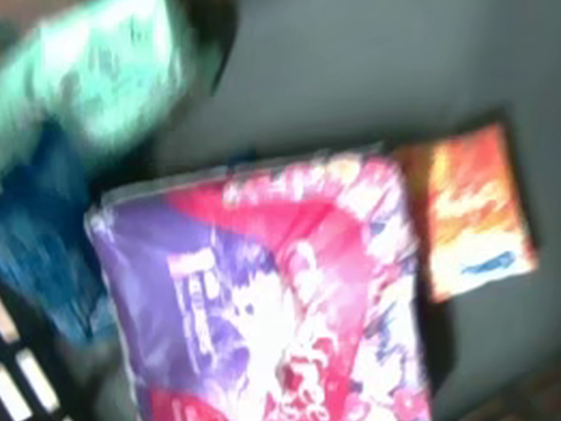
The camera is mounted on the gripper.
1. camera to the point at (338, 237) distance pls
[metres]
0.278
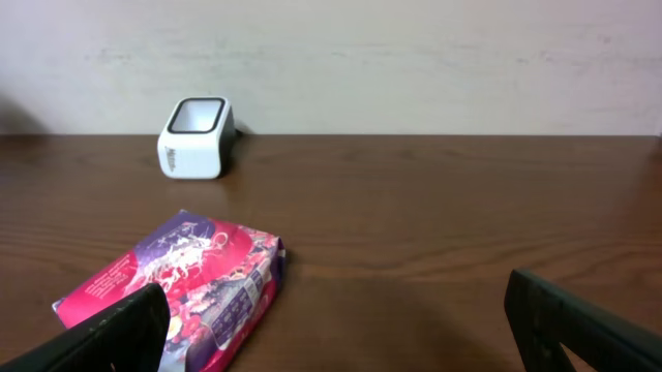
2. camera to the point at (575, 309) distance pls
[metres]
0.070
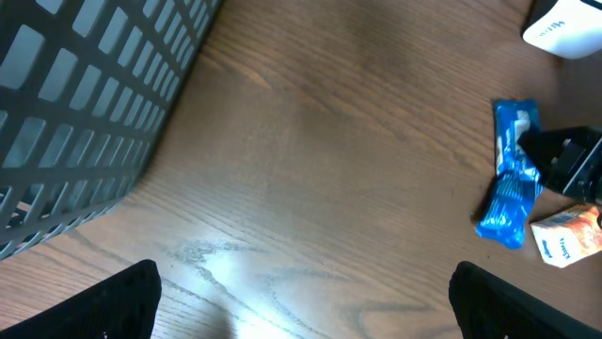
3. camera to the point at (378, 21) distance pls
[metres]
0.380
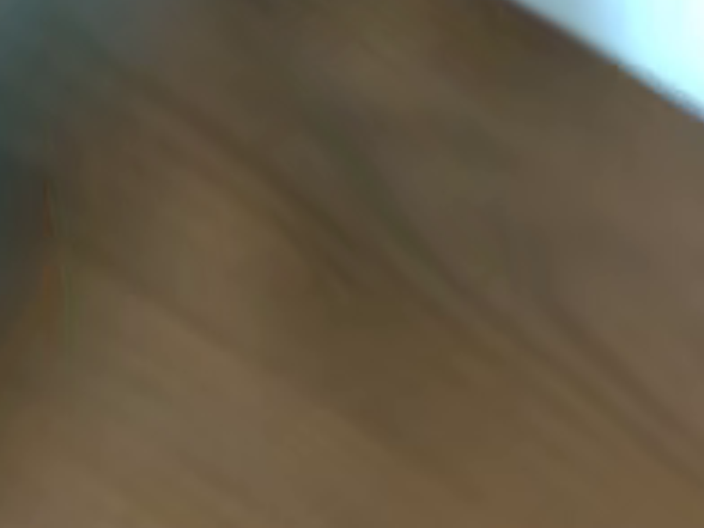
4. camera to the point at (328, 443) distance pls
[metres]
0.459
